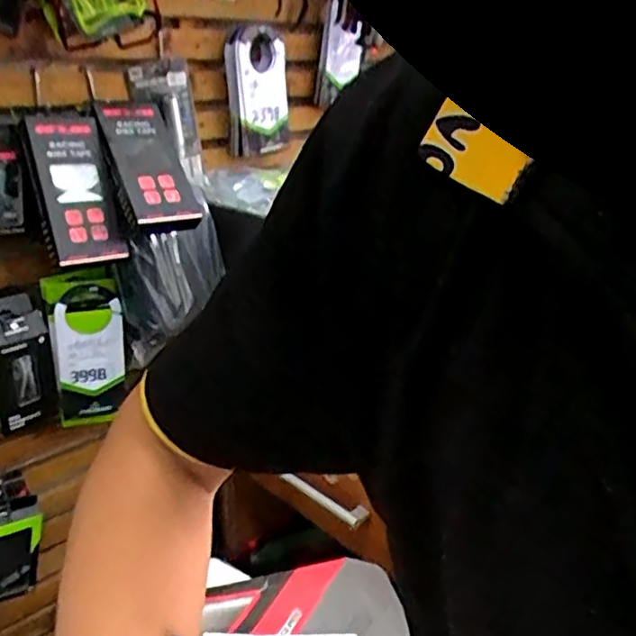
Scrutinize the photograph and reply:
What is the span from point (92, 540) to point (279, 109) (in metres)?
0.958

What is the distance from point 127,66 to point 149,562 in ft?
2.768

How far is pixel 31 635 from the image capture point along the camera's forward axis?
1.197 meters

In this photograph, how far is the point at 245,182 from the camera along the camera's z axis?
1067mm

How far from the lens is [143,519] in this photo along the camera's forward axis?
0.359 meters

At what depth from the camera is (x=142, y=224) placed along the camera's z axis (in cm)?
84.4

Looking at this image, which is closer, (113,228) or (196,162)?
(113,228)

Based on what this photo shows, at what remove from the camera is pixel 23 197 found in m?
0.878

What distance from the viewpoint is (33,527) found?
36.82 inches

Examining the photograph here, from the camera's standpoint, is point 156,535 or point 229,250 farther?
point 229,250

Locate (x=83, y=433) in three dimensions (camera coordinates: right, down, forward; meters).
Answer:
(-0.404, 0.199, 1.103)

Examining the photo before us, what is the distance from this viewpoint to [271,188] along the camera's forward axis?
1.094 metres

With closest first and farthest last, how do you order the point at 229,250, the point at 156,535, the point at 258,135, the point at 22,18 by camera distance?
the point at 156,535, the point at 22,18, the point at 229,250, the point at 258,135

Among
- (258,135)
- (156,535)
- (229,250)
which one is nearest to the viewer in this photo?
(156,535)

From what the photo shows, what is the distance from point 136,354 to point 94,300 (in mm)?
105

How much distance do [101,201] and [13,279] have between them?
0.190m

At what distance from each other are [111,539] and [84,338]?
64.1cm

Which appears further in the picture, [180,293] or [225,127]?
[225,127]

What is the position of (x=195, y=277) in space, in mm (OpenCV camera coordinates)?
(-188, -62, 985)

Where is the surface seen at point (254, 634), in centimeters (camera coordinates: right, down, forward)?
(-7.1, 35.2, 71.2)

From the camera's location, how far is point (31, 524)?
3.052ft

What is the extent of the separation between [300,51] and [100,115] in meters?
0.434

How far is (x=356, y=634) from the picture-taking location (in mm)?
715
